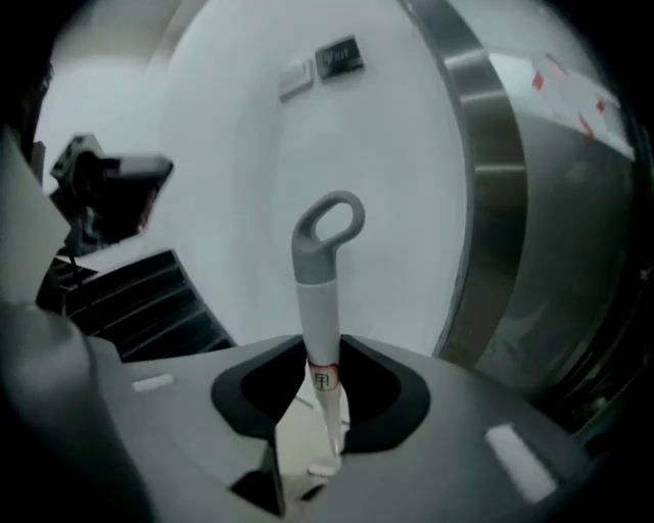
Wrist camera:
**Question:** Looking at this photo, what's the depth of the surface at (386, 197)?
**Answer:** Measured from the camera, the surface at (386, 197) is 8.4 in away.

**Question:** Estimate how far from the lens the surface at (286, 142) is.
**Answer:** Relative to the camera, the surface at (286, 142) sits at a depth of 10.4 in.

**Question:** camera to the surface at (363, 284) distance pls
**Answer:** From the lens, the surface at (363, 284) is about 11.0 in away.

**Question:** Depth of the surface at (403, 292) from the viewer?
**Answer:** The surface at (403, 292) lies at roughly 9.7 in from the camera.

